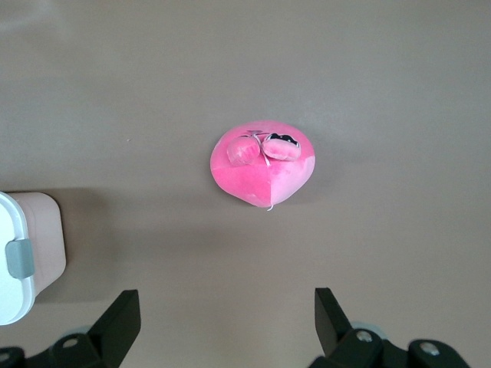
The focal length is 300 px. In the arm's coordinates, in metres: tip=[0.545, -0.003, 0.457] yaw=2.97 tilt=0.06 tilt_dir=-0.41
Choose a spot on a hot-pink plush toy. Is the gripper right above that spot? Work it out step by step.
Hot-pink plush toy: at (263, 160)
Going straight down, the gripper lands at: (251, 199)
Gap right in the picture ≈ 0.022 m
Gap up in the picture ≈ 0.067 m
Picture right, in the arm's axes = (cos(yaw), sin(yaw)) = (cos(2.97), sin(2.97)) = (-0.985, 0.171)
Picture up, in the arm's axes = (-sin(yaw), cos(yaw)) = (-0.171, -0.985)
Move = gap right × picture right + gap up × picture up = 0.022 × (-0.985, 0.171) + 0.067 × (-0.171, -0.985) = (-0.033, -0.062) m
Target = tip + move = (0.545, -0.003) + (-0.033, -0.062) = (0.512, -0.065) m
Length of the move = √((-0.033)² + (-0.062)²) = 0.070 m
Lined up (within 0.02 m)? 0.070 ≥ 0.02, so no
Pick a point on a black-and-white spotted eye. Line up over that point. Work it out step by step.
Black-and-white spotted eye: at (273, 136)
Going straight down, the gripper lands at: (251, 199)
Gap right in the picture ≈ 0.037 m
Gap up in the picture ≈ 0.103 m
Picture right, in the arm's axes = (cos(yaw), sin(yaw)) = (cos(2.97), sin(2.97)) = (-0.985, 0.171)
Picture up, in the arm's axes = (-sin(yaw), cos(yaw)) = (-0.171, -0.985)
Move = gap right × picture right + gap up × picture up = 0.037 × (-0.985, 0.171) + 0.103 × (-0.171, -0.985) = (-0.054, -0.095) m
Target = tip + move = (0.545, -0.003) + (-0.054, -0.095) = (0.491, -0.098) m
Length of the move = √((-0.054)² + (-0.095)²) = 0.109 m
Lined up before the move (within 0.02 m)? 0.109 ≥ 0.02, so no
